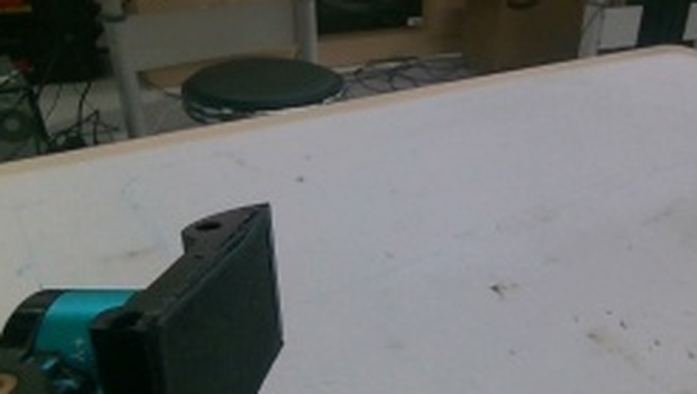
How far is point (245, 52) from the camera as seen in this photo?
2.057 m

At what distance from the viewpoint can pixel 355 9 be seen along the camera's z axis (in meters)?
2.780

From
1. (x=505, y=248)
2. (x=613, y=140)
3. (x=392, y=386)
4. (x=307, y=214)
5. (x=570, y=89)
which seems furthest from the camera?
(x=570, y=89)

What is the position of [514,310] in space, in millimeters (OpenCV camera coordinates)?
(74, 51, 265)

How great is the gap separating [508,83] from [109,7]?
56.66 inches

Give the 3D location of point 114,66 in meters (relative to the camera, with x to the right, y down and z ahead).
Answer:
(-0.621, -0.351, 1.821)

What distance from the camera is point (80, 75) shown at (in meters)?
2.533

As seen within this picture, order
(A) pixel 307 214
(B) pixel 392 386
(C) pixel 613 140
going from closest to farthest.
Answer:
(B) pixel 392 386, (A) pixel 307 214, (C) pixel 613 140

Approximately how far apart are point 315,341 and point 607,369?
119 mm

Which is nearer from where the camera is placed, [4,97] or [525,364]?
[525,364]

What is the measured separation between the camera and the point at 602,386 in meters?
0.221

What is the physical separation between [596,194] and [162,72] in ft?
6.312

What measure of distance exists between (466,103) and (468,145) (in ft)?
0.305

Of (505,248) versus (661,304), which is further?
(505,248)

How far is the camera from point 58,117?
2.154m

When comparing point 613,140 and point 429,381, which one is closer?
point 429,381

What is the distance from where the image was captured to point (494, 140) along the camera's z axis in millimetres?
442

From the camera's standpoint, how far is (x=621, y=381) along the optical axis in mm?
222

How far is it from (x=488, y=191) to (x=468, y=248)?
0.068 metres

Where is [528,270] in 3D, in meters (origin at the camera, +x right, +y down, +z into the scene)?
(0.089, 0.036, 0.293)

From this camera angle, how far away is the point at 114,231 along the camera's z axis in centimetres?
34.2

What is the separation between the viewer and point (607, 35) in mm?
2195

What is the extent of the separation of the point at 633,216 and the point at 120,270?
273 mm
